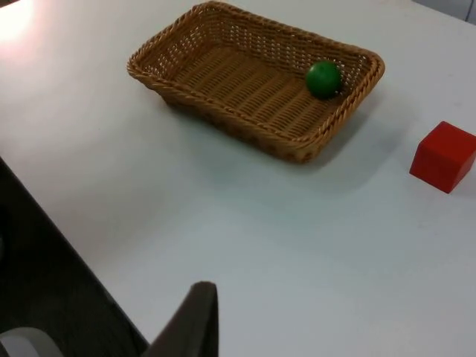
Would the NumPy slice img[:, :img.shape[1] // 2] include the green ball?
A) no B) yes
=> A
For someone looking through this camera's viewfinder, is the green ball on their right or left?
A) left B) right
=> B
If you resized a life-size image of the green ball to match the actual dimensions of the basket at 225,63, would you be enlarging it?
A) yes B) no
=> A
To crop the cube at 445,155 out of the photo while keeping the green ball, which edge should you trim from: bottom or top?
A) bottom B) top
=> A
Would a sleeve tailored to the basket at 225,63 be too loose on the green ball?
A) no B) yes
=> B
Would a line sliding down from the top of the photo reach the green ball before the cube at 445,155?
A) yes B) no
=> A
